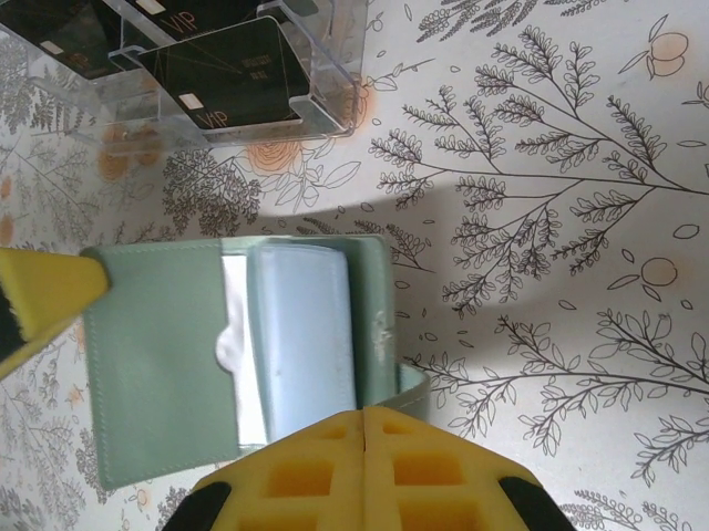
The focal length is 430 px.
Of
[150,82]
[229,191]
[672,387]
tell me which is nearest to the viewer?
[672,387]

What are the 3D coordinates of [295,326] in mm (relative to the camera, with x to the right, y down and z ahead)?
(-21, 21, 148)

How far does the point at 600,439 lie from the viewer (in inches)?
5.36

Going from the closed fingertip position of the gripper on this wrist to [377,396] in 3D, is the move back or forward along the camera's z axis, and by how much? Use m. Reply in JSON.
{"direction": "forward", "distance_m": 0.057}

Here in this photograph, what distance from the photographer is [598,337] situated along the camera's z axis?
0.453 ft

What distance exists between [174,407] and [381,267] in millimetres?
110

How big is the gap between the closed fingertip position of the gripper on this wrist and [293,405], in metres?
0.06

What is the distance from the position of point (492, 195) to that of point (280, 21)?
100 mm

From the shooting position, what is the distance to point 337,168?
19.5 cm

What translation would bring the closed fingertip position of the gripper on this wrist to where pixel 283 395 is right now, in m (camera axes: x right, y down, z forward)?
(-0.027, 0.010, 0.058)

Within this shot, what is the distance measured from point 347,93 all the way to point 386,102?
21 millimetres

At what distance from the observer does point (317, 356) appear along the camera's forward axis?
0.15 meters

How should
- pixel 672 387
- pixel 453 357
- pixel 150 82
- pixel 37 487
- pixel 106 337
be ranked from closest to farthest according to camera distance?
pixel 672 387 < pixel 453 357 < pixel 106 337 < pixel 150 82 < pixel 37 487

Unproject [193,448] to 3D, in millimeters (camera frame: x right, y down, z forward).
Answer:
(-70, 78, 183)

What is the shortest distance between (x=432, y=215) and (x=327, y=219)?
0.166 ft

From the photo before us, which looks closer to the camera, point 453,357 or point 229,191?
point 453,357

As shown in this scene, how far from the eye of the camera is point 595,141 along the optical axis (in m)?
0.14

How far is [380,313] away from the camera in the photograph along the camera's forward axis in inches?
5.82

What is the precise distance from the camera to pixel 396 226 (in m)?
0.18

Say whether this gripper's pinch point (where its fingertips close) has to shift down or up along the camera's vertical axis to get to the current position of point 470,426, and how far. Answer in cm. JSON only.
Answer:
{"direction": "down", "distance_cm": 2.4}

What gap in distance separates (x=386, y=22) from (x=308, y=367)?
0.484ft

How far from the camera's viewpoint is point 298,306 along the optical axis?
147 millimetres

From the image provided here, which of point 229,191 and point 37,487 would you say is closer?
point 229,191

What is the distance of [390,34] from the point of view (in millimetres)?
184

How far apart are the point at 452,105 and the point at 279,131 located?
3.21 inches

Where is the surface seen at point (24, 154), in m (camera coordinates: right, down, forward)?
(-0.286, -0.095, 0.368)
